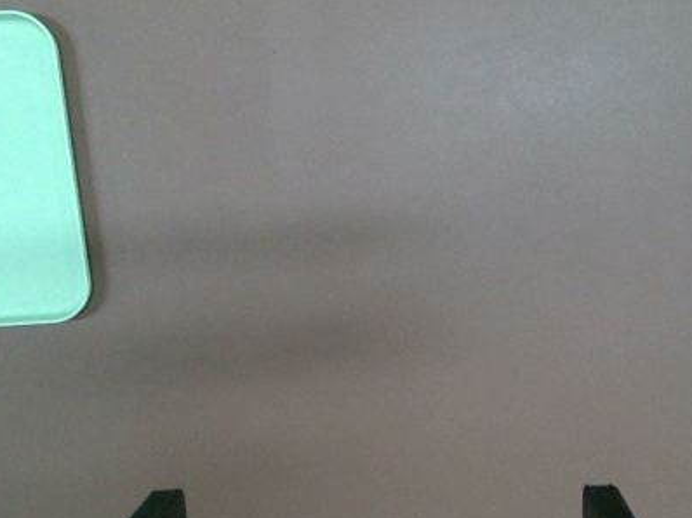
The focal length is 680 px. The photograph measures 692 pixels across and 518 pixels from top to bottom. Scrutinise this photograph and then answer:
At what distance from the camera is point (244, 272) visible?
614 mm

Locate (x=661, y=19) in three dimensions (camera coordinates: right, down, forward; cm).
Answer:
(26.6, -20.2, 53.6)

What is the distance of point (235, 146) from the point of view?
1.951ft

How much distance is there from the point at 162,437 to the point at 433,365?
26.1 centimetres

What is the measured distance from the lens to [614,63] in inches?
21.51

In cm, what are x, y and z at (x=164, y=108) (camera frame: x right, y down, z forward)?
(-15.3, -12.9, 59.5)

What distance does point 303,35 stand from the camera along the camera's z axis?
0.572 m

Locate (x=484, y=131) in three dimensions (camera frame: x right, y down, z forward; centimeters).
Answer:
(11.9, -11.0, 56.9)

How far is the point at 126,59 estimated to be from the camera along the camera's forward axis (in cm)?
59.2

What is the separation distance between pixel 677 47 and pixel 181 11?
0.419m

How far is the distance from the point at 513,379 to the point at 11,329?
1.500 feet

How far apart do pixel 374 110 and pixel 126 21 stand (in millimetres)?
220

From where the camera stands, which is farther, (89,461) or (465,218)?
(89,461)

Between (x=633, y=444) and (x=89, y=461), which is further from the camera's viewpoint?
(x=89, y=461)

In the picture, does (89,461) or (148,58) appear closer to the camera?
(148,58)

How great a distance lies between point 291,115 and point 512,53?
0.195 m

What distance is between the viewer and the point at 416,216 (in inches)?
23.15

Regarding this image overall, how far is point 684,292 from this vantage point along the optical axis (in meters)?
0.573

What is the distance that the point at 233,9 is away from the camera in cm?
57.4

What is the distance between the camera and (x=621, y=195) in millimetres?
565

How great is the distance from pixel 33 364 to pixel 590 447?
0.518 meters
